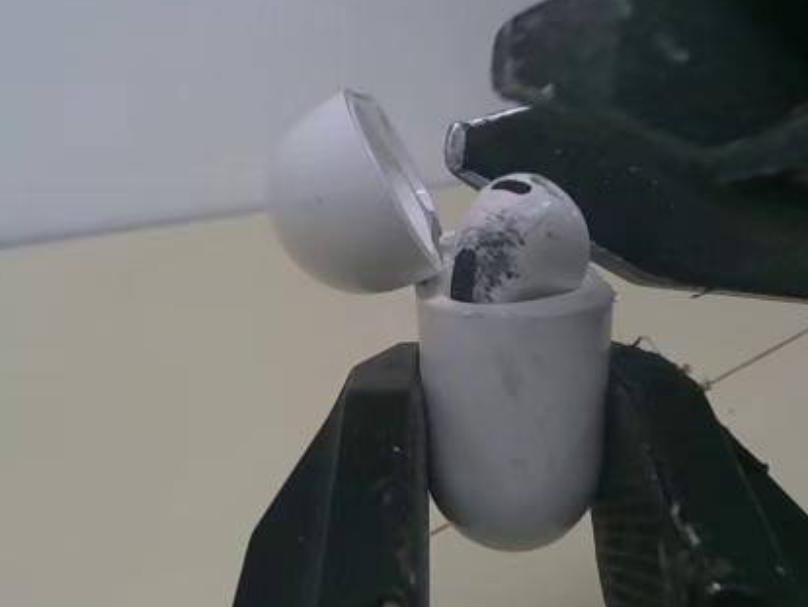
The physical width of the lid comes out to 1.6cm.
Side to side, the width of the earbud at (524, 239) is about 1.4cm.
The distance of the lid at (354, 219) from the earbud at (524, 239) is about 1.8cm.
